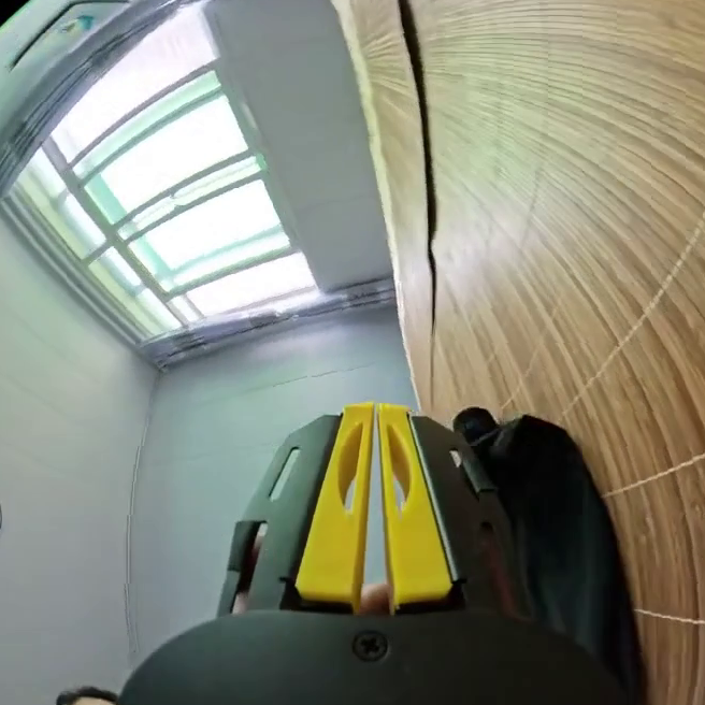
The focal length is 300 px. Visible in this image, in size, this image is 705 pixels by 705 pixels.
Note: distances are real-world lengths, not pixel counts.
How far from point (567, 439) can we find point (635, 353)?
0.11m

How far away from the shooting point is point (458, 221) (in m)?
0.42

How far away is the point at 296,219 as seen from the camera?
85.31 inches

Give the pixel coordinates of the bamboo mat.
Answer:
(666, 218)

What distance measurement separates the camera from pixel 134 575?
69.73 inches

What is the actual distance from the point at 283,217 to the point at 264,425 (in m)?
1.58

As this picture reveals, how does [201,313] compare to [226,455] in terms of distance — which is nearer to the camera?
[226,455]

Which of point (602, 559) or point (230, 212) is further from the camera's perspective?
point (230, 212)

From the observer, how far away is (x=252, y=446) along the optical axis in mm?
2199

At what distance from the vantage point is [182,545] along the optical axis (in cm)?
185.2

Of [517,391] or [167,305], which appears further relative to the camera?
[167,305]

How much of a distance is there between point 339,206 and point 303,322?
1.04m

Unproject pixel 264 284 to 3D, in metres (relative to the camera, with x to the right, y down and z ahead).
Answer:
(-0.794, -0.637, 2.703)

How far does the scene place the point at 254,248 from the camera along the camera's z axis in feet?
8.09

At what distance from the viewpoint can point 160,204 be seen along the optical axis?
2.02 metres

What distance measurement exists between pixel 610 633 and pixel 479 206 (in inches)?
17.52

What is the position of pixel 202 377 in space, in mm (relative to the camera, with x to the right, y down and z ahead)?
(-1456, 191, 2740)

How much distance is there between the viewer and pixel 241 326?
2676mm
